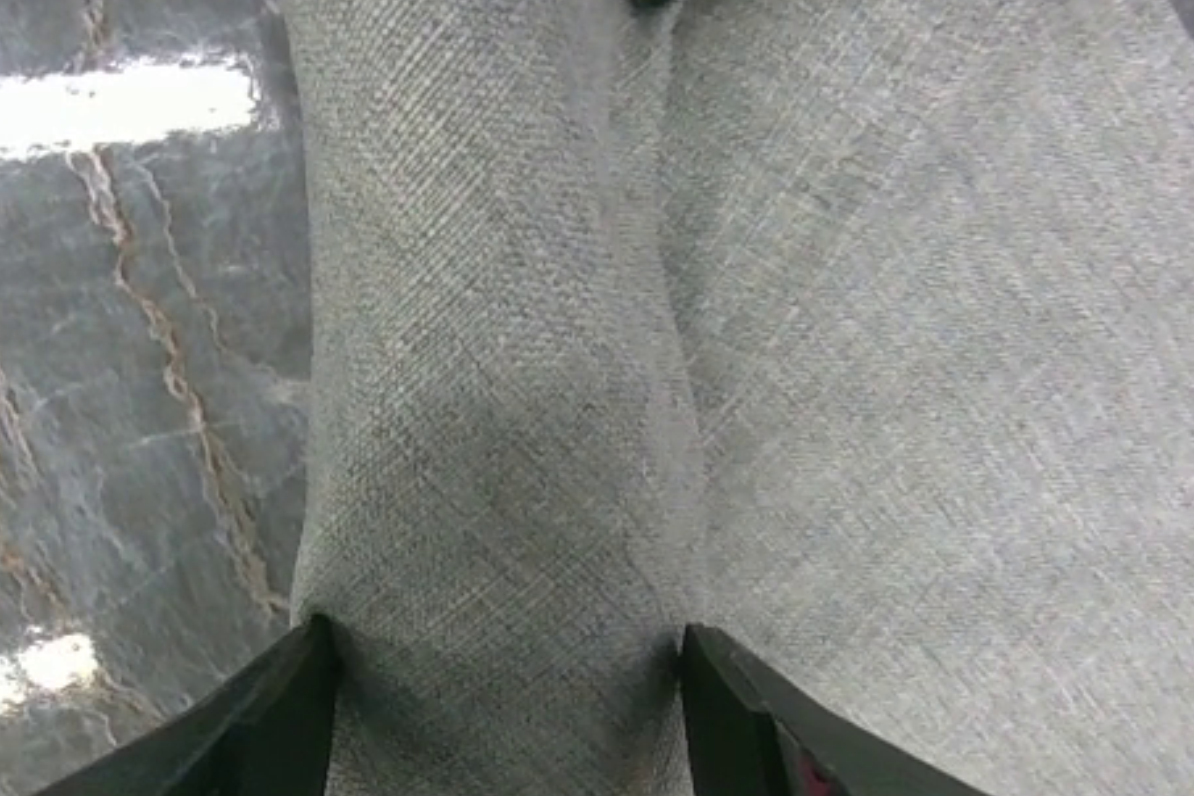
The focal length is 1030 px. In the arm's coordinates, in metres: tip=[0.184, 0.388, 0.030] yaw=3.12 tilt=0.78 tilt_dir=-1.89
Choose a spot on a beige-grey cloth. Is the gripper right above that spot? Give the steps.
Beige-grey cloth: pixel (860, 309)
Going straight down, the gripper lands at: (506, 655)
Gap right in the image ≈ 0.067 m
Gap up in the image ≈ 0.051 m
Image right, in the arm's axes = (cos(yaw), sin(yaw)) = (cos(3.12), sin(3.12)) = (-1.000, 0.022)
Image up, in the arm's axes = (-sin(yaw), cos(yaw)) = (-0.022, -1.000)
Move = gap right × image right + gap up × image up = 0.067 × (-1.000, 0.022) + 0.051 × (-0.022, -1.000) = (-0.068, -0.050) m
Goal = tip + move = (0.184, 0.388) + (-0.068, -0.050) = (0.116, 0.338) m
Length of the move = √((-0.068)² + (-0.050)²) = 0.084 m
Lined up (within 0.02 m)? 0.084 ≥ 0.02, so no
